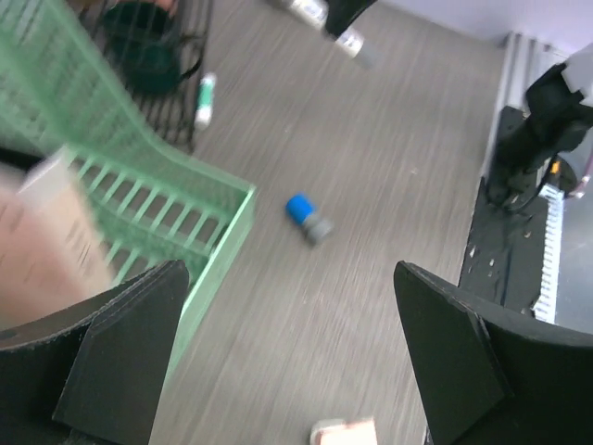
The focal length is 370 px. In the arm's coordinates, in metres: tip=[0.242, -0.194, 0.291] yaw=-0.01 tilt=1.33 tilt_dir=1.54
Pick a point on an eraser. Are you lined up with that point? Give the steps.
Eraser: at (348, 431)
Going straight down, the gripper lands at: (266, 352)
Error right in the image ≈ 0.080 m
Error up in the image ≈ -0.075 m
Image right, in the arm's axes = (cos(yaw), sin(yaw)) = (cos(-0.01), sin(-0.01)) = (1.000, -0.010)
Image up, in the arm's axes = (-sin(yaw), cos(yaw)) = (0.010, 1.000)
Move = error right × image right + error up × image up = 0.080 × (1.000, -0.010) + (-0.075) × (0.010, 1.000) = (0.079, -0.076) m
Goal = tip + move = (0.242, -0.194) + (0.079, -0.076) = (0.321, -0.270) m
Distance to move = √(0.079² + (-0.076)²) = 0.110 m
Lined up (within 0.02 m)? 0.110 ≥ 0.02, so no
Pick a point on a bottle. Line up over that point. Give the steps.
Bottle: at (307, 215)
Going straight down, the gripper lands at: (266, 352)
Error right in the image ≈ 0.044 m
Error up in the image ≈ 0.158 m
Image right, in the arm's axes = (cos(yaw), sin(yaw)) = (cos(-0.01), sin(-0.01)) = (1.000, -0.010)
Image up, in the arm's axes = (-sin(yaw), cos(yaw)) = (0.010, 1.000)
Move = error right × image right + error up × image up = 0.044 × (1.000, -0.010) + 0.158 × (0.010, 1.000) = (0.046, 0.158) m
Goal = tip + move = (0.242, -0.194) + (0.046, 0.158) = (0.288, -0.036) m
Distance to move = √(0.046² + 0.158²) = 0.165 m
Lined up already (within 0.02 m)? 0.165 ≥ 0.02, so no
